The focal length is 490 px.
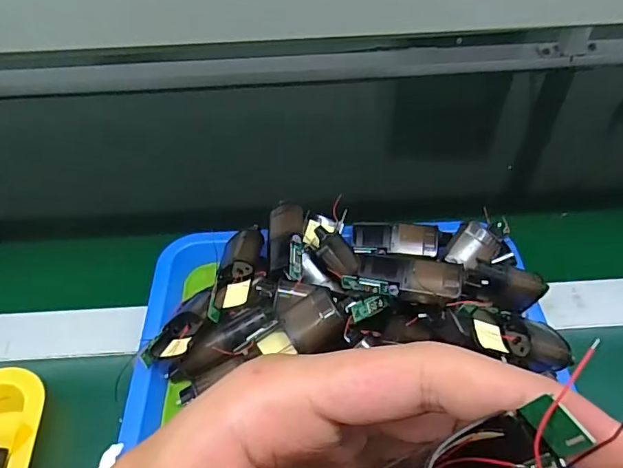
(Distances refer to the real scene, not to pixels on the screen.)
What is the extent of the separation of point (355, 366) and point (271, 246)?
12.81 inches

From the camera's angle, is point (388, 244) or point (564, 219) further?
point (564, 219)

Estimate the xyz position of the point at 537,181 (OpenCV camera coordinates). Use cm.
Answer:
(41.3, -9.6, 89.7)

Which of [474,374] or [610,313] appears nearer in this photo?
[474,374]

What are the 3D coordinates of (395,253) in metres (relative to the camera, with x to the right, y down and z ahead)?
(0.075, 0.017, 0.435)

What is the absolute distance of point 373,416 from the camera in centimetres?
11.8

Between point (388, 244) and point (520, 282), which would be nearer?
point (520, 282)

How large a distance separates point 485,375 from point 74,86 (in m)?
1.119

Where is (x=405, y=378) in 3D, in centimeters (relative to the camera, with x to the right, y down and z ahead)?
(2.2, 3.4, 11.5)

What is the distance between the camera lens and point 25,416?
36.4cm

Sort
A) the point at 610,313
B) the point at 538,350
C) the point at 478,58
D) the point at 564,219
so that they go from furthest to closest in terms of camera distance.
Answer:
the point at 478,58
the point at 564,219
the point at 610,313
the point at 538,350

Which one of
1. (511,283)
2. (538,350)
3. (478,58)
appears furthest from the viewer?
(478,58)

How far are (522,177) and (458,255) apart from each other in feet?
1.937

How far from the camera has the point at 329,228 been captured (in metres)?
0.461

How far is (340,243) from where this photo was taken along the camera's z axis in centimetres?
43.3

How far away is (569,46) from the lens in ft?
2.483

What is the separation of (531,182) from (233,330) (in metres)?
0.717

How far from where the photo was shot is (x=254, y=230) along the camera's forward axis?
1.509 ft

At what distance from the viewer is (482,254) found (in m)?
0.399

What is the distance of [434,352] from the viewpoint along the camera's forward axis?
117mm

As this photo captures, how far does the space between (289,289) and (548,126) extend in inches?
26.46

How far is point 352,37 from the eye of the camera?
34.12 inches
